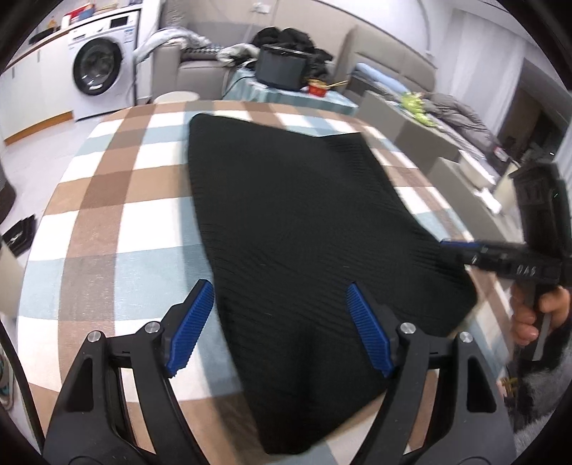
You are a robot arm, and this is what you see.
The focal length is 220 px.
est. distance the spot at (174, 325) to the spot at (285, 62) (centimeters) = 117.2
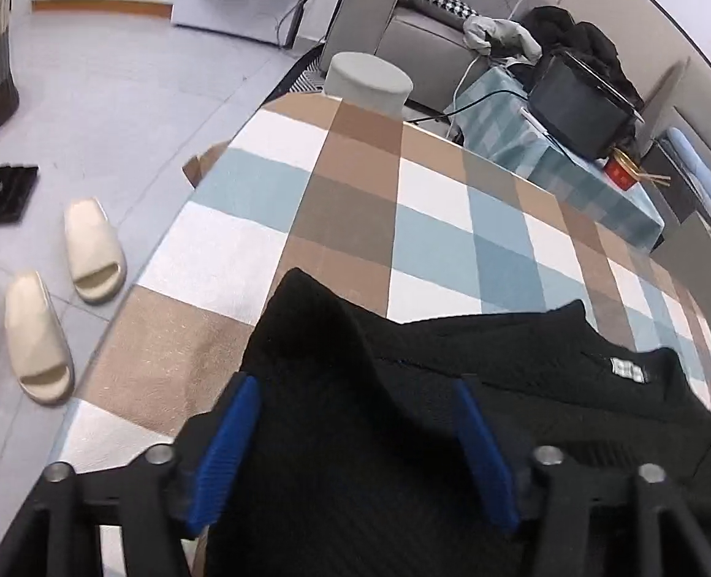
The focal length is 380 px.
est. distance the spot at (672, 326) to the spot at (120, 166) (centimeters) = 117.0
